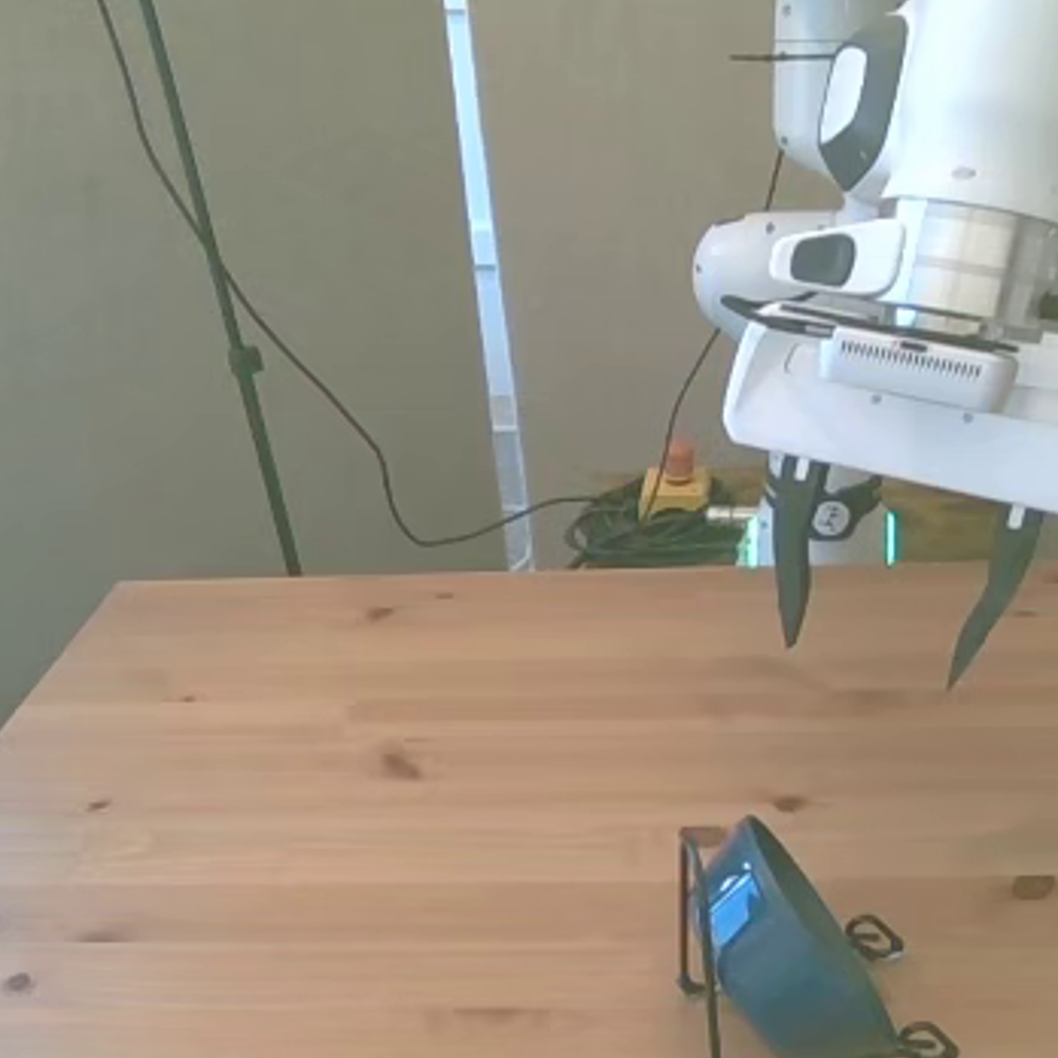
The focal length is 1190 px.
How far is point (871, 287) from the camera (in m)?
0.546
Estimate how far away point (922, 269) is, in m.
0.530
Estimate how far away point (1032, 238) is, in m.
0.523
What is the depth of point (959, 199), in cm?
51.7
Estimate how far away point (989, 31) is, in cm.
49.9
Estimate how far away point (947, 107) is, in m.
0.514
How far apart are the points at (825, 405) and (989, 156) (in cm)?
13.2
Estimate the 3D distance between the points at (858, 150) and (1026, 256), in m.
0.107
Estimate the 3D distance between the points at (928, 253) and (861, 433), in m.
0.090
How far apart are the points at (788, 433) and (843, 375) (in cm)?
3.8
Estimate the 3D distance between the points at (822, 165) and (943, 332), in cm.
13.8
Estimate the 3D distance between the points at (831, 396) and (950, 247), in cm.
9.1
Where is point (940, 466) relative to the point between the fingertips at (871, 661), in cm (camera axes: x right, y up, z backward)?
2.3, 9.3, 5.3
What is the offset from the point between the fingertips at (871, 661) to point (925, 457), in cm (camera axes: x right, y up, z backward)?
1.7, 9.8, 5.1
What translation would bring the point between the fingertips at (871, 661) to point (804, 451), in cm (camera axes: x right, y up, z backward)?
-3.8, 10.5, 2.7
